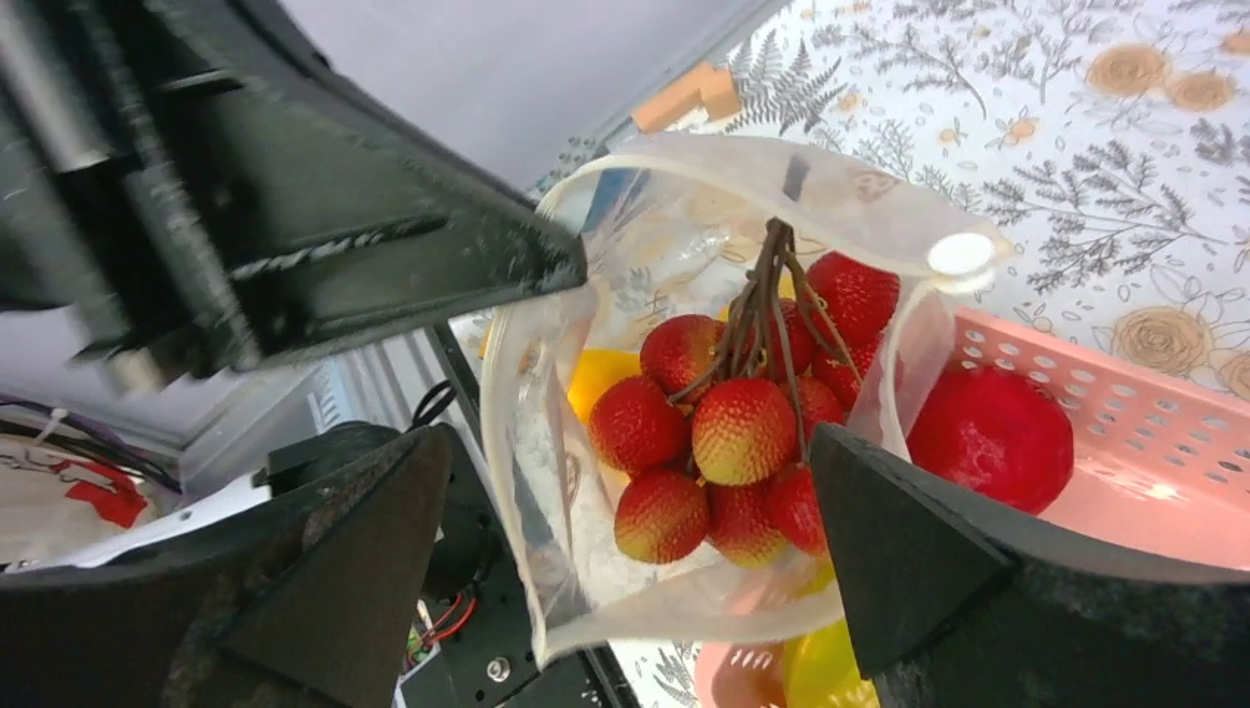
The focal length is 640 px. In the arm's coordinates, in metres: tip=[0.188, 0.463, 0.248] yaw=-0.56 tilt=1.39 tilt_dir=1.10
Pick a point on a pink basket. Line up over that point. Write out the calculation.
Pink basket: at (1156, 494)
Going straight down, the gripper lands at: (817, 587)
Gap right in the picture ≈ 0.161 m
Gap up in the picture ≈ 0.029 m
Picture right, in the arm's axes = (cos(yaw), sin(yaw)) = (cos(-0.56), sin(-0.56)) = (0.847, -0.531)
Picture up, in the arm's axes = (-sin(yaw), cos(yaw)) = (0.531, 0.847)
Move = gap right × picture right + gap up × picture up = 0.161 × (0.847, -0.531) + 0.029 × (0.531, 0.847) = (0.152, -0.061) m
Target = tip + move = (0.188, 0.463) + (0.152, -0.061) = (0.340, 0.402) m
Distance to move = √(0.152² + (-0.061)²) = 0.164 m
Lined up before moving (within 0.02 m)? 0.164 ≥ 0.02, so no
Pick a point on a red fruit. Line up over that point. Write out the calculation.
Red fruit: at (991, 434)
Going straight down, the gripper lands at: (817, 587)
Gap right in the picture ≈ 0.093 m
Gap up in the picture ≈ 0.045 m
Picture right, in the arm's axes = (cos(yaw), sin(yaw)) = (cos(-0.56), sin(-0.56)) = (0.847, -0.531)
Picture up, in the arm's axes = (-sin(yaw), cos(yaw)) = (0.531, 0.847)
Move = gap right × picture right + gap up × picture up = 0.093 × (0.847, -0.531) + 0.045 × (0.531, 0.847) = (0.103, -0.011) m
Target = tip + move = (0.188, 0.463) + (0.103, -0.011) = (0.291, 0.452) m
Distance to move = √(0.103² + (-0.011)²) = 0.104 m
Lined up before moving (within 0.02 m)? 0.104 ≥ 0.02, so no
